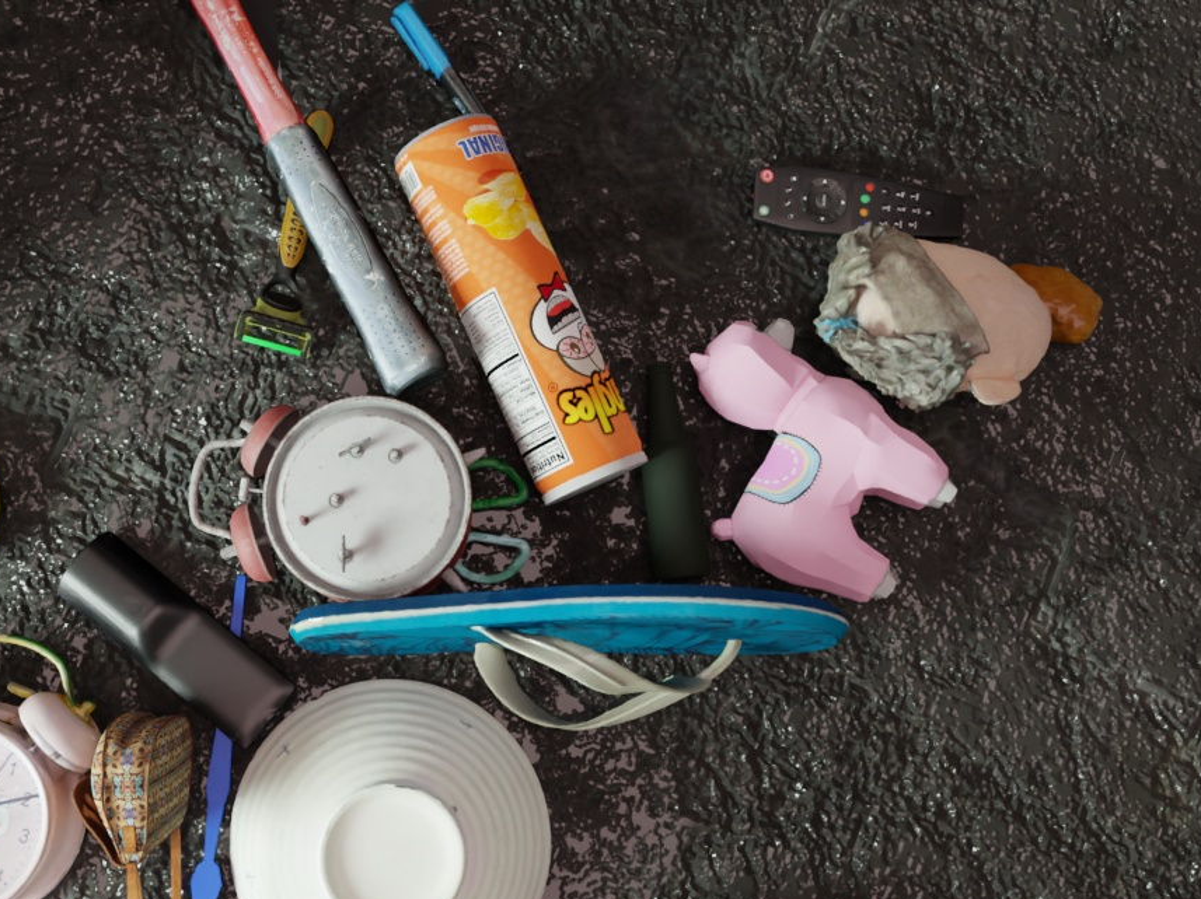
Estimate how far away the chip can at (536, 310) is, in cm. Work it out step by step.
Opposite edges: (435, 125), (598, 485)
Physical span across the view ≈ 22.0 cm
Span in the image = sqrt((598 - 435)^2 + (485 - 125)^2) = 395 px
Focal length ≈ 1290 px
Depth = focal length * physical span / span in the image = 1290 * 22.0 / 395 = 71.8 cm
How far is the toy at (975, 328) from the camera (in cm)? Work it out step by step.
Opposite edges: (830, 263), (1092, 332)
Physical span across the view ≈ 15.2 cm
Span in the image = sqrt((1092 - 830)^2 + (332 - 263)^2) = 271 px
Depth = focal length * physical span / span in the image = 1290 * 15.2 / 271 = 72.4 cm
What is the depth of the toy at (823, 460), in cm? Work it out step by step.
Opposite edges: (730, 324), (941, 507)
Physical span across the view ≈ 15.4 cm
Span in the image = sqrt((941 - 730)^2 + (507 - 324)^2) = 279 px
Depth = focal length * physical span / span in the image = 1290 * 15.4 / 279 = 71.2 cm
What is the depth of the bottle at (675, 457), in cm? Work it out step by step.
Opposite edges: (658, 362), (682, 580)
Physical span across the view ≈ 12.4 cm
Span in the image = sqrt((682 - 658)^2 + (580 - 362)^2) = 219 px
Depth = focal length * physical span / span in the image = 1290 * 12.4 / 219 = 73.0 cm
